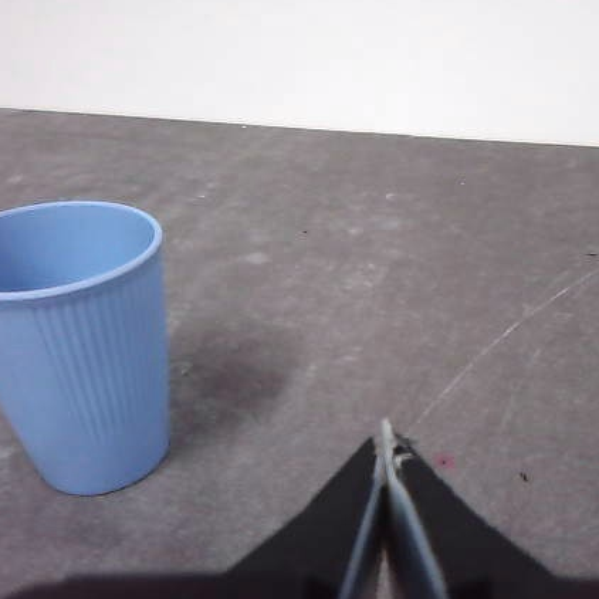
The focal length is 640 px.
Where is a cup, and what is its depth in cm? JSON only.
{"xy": [56, 348], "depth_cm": 22.1}
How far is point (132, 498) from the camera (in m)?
0.277
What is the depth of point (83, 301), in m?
0.220
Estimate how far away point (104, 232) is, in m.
0.277
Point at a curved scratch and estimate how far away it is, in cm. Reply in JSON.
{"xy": [562, 293], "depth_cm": 43.2}
